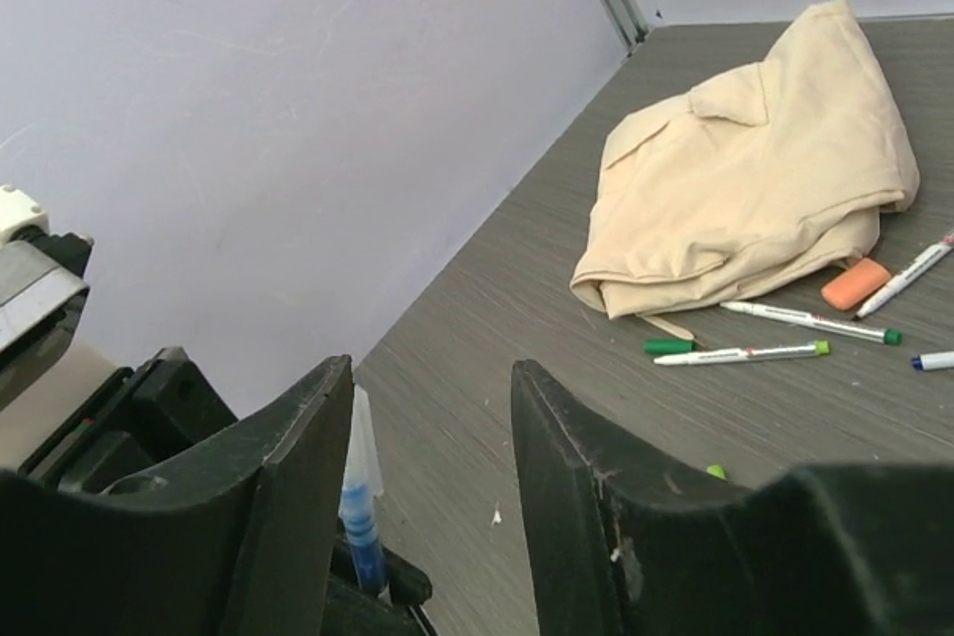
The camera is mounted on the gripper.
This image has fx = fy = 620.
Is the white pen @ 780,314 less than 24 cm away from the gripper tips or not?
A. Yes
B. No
B.
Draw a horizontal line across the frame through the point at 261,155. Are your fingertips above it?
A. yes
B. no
B.
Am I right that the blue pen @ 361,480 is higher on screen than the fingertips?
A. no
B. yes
A.
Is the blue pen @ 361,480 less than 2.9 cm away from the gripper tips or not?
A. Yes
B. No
B.
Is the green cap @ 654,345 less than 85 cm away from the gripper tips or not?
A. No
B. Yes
B.
